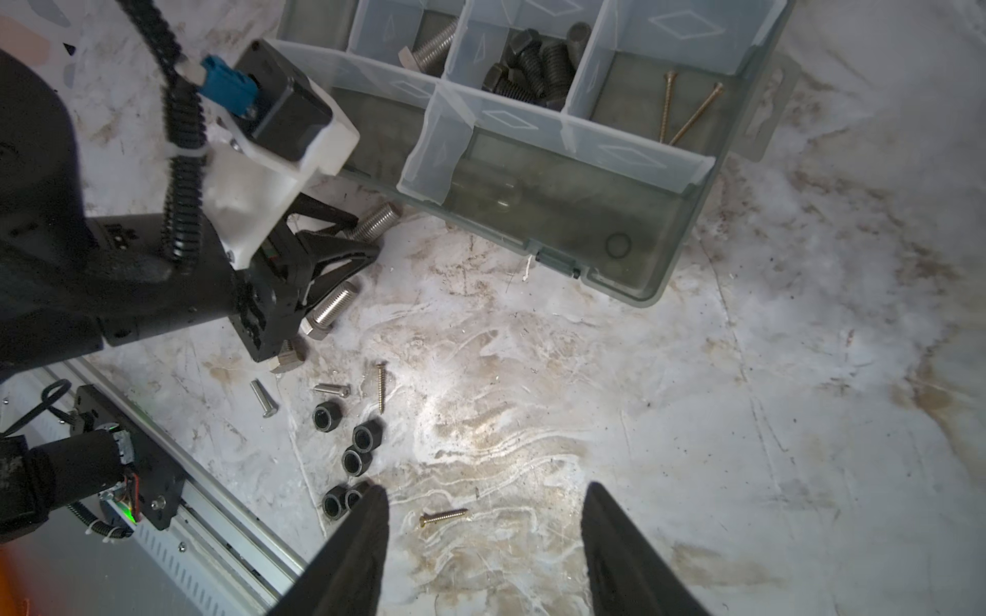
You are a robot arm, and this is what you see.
Comparing the silver bolt at (434, 45) with the containers at (587, 139), which one lies farther from the fingertips of the gripper? Answer: The silver bolt.
Is the thin screw at (381, 386) over to the right of my hand? Answer yes or no. Answer: No.
which direction should the gripper slide sideways so it gets farther from the small brass screw at (443, 516)? Answer: Right.
Picture-wise, does getting the small brass screw at (443, 516) to the containers at (587, 139) require moving it down or up? Answer: Up.
